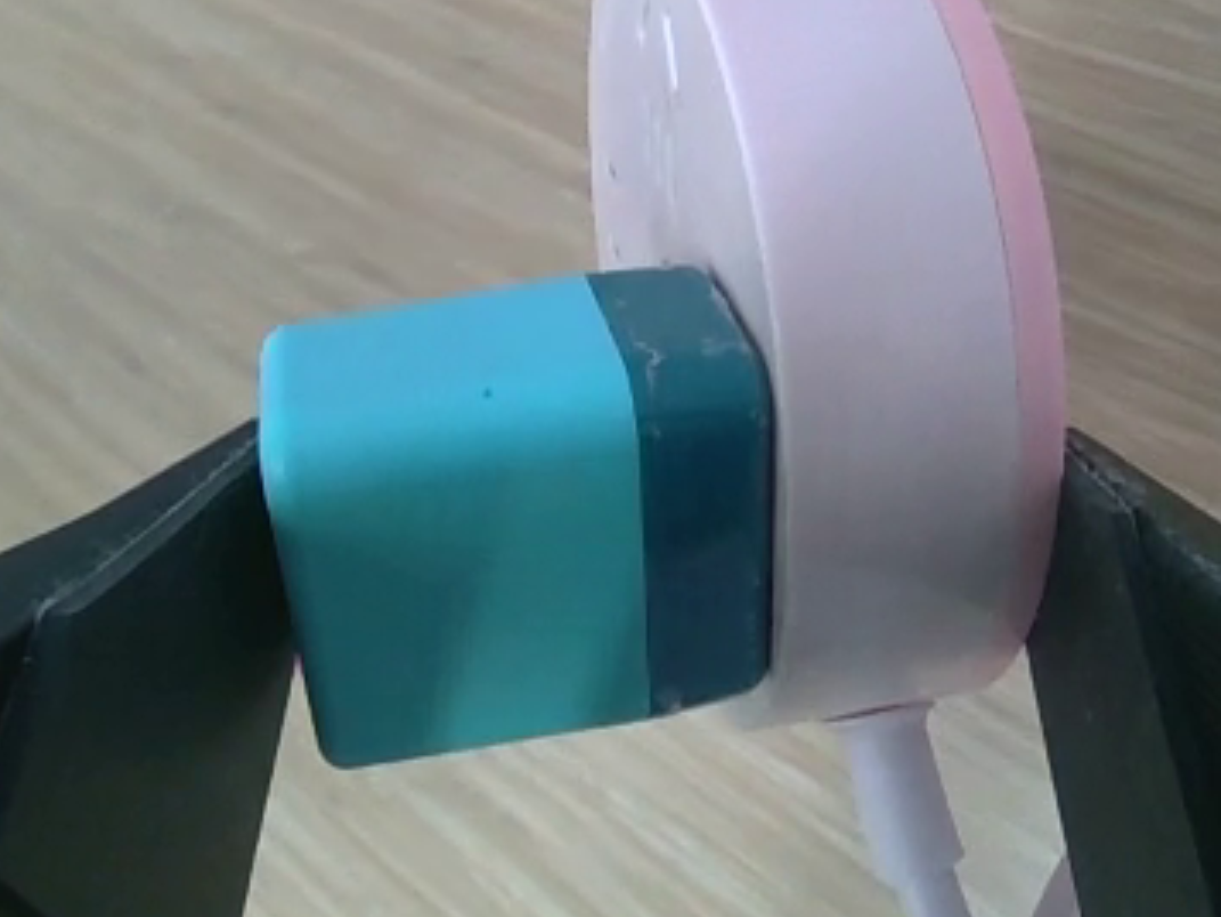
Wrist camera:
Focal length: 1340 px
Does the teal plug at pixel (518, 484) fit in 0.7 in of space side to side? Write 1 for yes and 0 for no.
0

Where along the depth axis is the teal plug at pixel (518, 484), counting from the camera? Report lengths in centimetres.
11.5 cm

